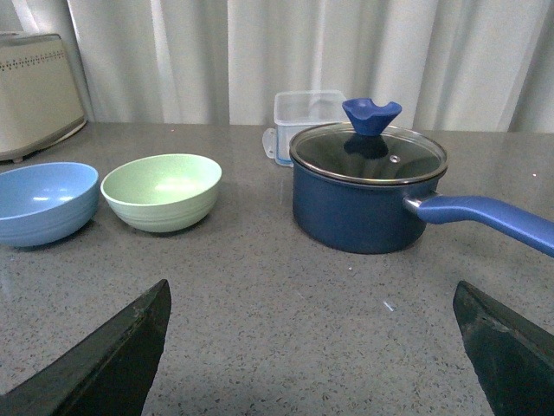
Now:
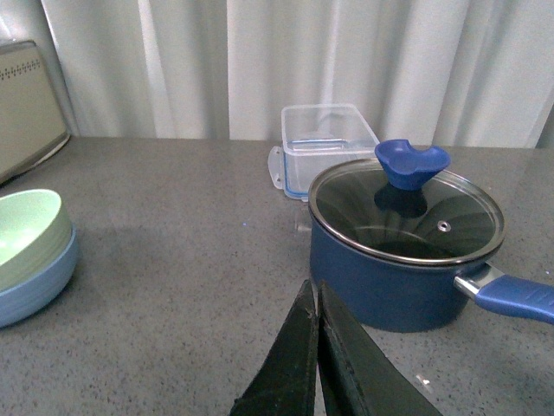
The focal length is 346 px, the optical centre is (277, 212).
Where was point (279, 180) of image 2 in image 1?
[271, 152]
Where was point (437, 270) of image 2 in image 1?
[387, 189]
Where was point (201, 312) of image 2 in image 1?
[200, 240]
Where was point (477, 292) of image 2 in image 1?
[418, 205]
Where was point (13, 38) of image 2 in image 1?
[41, 32]
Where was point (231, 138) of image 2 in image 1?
[231, 123]
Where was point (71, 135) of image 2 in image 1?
[87, 121]
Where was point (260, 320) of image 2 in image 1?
[248, 245]
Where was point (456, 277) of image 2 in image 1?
[405, 198]
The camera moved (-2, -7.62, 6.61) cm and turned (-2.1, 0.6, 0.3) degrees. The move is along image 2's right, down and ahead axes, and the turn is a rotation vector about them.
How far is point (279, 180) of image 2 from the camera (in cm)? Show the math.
In image 1: (271, 152)
Lens distortion: small
Without the rotation = (271, 152) rotated by (2.1, -0.6, -0.3) degrees = (267, 139)
Disparity in y = 139 - 180 = -41 px
Pixels from centre = 139 - 212 = -73 px
Depth = (focal length * move down - pixels from centre * move ahead) / disparity = (346 * (-7.62) - (-73) * 6.61) / (-41) = (-2636.52 - (-482.53)) / (-41) = -2153.99 / (-41) = 52.5 cm
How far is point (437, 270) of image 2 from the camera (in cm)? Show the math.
In image 1: (387, 189)
Lens distortion: small
Without the rotation = (387, 189) rotated by (2.1, -0.6, -0.3) degrees = (383, 176)
Disparity in y = 176 - 270 = -94 px
Pixels from centre = 176 - 212 = -36 px
Depth = (focal length * move down - pixels from centre * move ahead) / disparity = (346 * (-7.62) - (-36) * 6.61) / (-94) = (-2636.52 - (-237.96)) / (-94) = -2398.56 / (-94) = 25.5 cm
